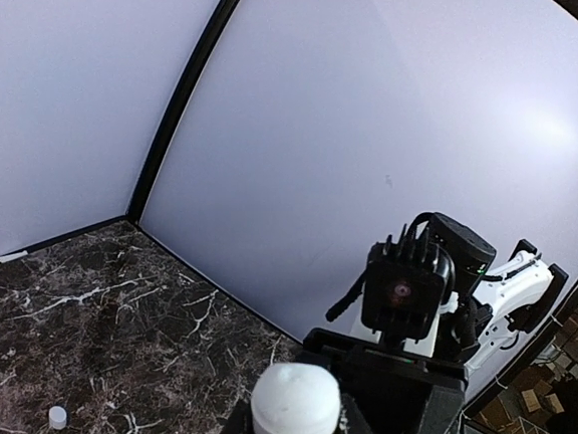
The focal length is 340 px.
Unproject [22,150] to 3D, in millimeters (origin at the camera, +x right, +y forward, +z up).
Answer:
(-439, 444, 114)

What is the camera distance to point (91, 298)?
1.728 ft

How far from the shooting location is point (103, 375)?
1.365 feet

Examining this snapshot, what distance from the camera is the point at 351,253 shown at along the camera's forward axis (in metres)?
0.72

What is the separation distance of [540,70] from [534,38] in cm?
6.9

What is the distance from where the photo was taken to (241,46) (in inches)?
27.84

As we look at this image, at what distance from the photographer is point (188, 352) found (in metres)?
0.55

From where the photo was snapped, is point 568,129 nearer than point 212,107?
Yes

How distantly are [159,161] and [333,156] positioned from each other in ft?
1.42

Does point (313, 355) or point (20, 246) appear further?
point (20, 246)

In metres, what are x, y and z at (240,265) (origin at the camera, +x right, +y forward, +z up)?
(-0.115, 0.806, -0.115)

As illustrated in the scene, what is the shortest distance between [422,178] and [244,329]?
1.553 feet

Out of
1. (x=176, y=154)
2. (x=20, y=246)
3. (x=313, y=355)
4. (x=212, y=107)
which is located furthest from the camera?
(x=176, y=154)

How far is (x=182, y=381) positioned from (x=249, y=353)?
16.6cm

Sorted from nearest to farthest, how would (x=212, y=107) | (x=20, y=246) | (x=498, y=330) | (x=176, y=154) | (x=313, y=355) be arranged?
(x=313, y=355), (x=498, y=330), (x=20, y=246), (x=212, y=107), (x=176, y=154)

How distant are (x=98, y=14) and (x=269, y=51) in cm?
37.0

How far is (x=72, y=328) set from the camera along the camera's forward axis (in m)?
0.45

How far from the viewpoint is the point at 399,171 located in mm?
660

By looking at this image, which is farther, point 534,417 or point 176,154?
point 534,417

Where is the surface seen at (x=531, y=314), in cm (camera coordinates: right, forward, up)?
(35.2, 39.9, -13.8)

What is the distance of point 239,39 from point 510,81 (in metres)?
0.59

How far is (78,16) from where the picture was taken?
401mm

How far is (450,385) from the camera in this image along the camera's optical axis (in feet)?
0.51
